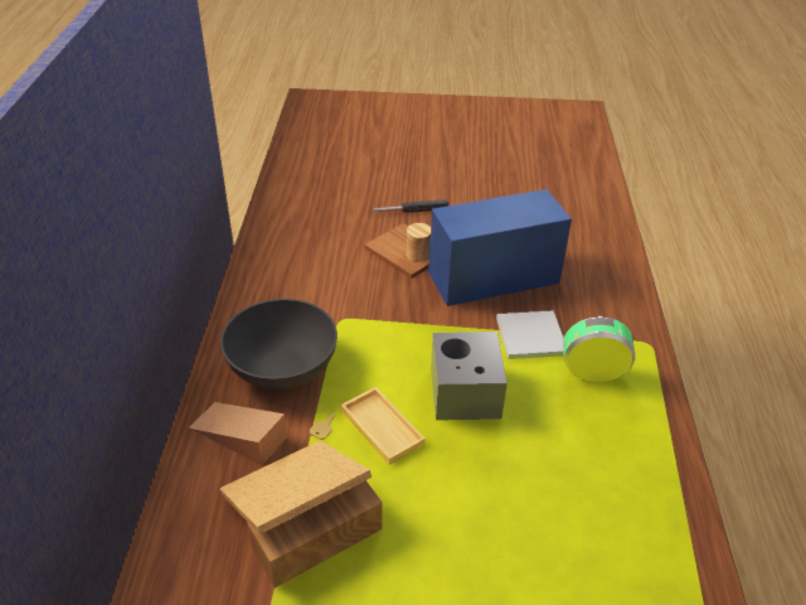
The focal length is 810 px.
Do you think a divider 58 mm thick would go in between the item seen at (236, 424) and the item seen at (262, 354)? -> nope
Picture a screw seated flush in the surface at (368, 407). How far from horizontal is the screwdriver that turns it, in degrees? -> 90
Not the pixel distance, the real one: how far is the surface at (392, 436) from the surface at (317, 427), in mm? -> 88
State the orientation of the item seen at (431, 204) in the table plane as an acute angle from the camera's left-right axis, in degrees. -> 9
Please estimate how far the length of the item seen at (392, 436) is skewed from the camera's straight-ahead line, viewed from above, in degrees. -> 37
